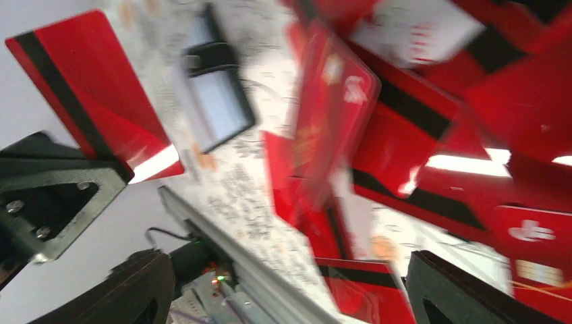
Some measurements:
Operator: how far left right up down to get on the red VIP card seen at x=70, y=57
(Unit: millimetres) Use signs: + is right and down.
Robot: (-102, -60)
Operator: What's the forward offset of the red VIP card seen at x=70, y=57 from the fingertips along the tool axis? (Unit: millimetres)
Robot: 63
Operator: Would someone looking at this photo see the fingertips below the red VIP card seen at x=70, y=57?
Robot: yes
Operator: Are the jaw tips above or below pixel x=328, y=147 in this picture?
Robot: below
